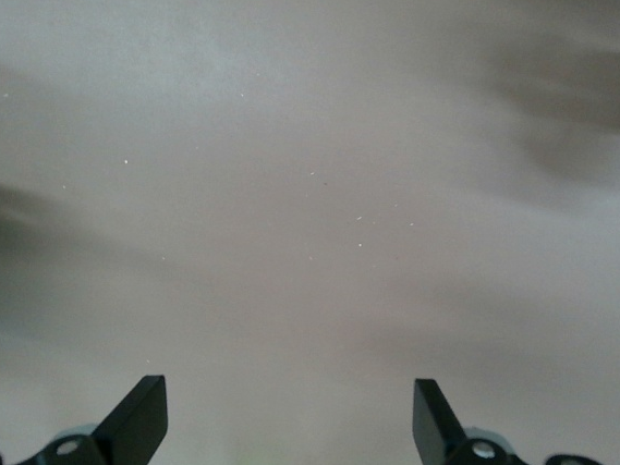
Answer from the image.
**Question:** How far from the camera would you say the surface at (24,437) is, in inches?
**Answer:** approx. 28.0 inches

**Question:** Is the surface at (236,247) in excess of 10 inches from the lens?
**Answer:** yes

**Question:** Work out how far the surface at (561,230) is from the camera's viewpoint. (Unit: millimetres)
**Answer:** approx. 570 millimetres

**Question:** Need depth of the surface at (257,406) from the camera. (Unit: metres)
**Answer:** approx. 0.663 metres

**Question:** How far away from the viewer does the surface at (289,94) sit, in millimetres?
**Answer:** approx. 565 millimetres

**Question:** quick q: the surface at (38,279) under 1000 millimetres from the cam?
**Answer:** yes

